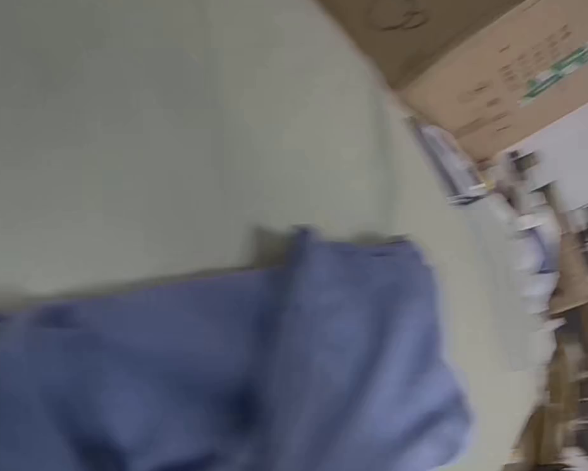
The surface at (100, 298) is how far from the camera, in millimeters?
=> 123 mm
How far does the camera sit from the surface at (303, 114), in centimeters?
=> 32.3 cm
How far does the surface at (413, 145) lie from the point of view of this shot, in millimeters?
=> 537 mm
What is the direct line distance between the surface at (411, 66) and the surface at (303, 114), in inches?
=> 15.3 in
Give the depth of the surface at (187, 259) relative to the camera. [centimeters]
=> 16.6 cm
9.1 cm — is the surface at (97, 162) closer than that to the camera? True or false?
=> false
